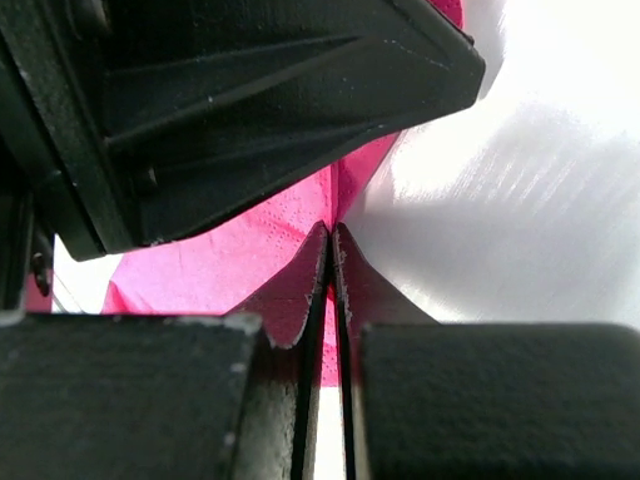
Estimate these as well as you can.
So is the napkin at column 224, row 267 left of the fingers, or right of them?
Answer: Left!
